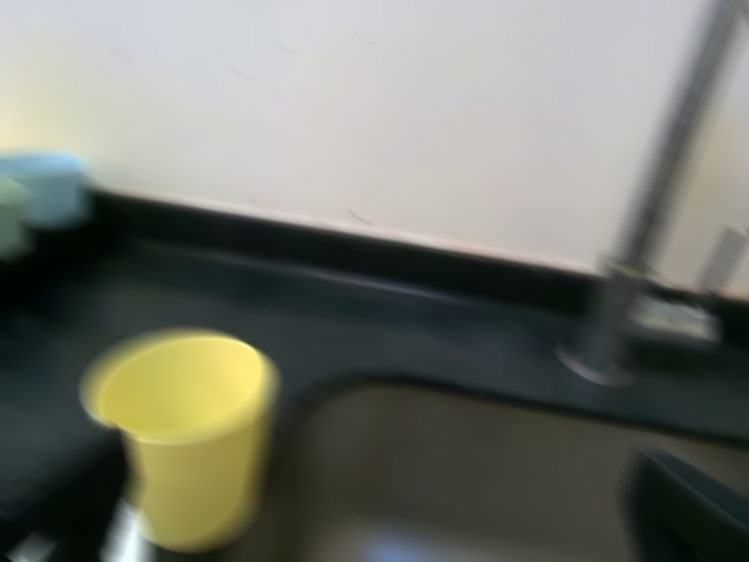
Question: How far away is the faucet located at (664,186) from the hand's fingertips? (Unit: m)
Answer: approx. 0.338 meters

